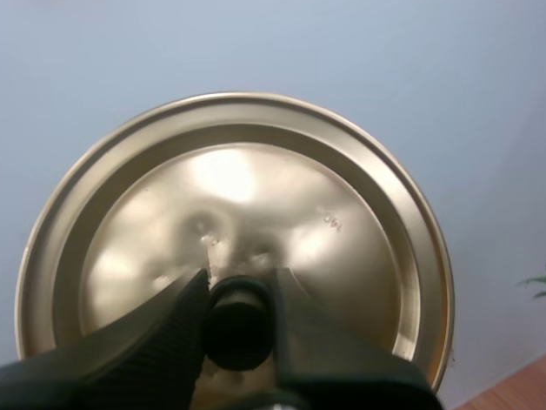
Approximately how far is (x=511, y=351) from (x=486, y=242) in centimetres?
22.2

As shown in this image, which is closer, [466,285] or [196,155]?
[196,155]

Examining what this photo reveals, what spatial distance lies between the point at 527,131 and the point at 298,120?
0.440 m

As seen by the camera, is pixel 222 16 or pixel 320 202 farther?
pixel 222 16

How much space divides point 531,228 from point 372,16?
38.4 centimetres

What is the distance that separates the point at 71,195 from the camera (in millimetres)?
147

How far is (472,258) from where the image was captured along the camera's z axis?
481mm

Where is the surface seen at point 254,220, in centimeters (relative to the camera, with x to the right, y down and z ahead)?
(-0.8, 0.7, 15.2)

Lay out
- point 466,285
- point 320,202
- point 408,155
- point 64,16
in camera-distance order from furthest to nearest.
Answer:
point 466,285, point 408,155, point 64,16, point 320,202

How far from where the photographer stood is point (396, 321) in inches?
6.03

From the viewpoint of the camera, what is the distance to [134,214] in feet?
0.502

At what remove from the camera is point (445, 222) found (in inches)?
17.93

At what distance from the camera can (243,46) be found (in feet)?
1.132

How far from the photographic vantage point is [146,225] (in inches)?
6.00

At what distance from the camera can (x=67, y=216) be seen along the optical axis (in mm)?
147

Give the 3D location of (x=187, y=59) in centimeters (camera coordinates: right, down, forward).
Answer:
(-8.5, -14.5, 33.8)

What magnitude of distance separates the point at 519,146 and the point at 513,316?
0.276 meters

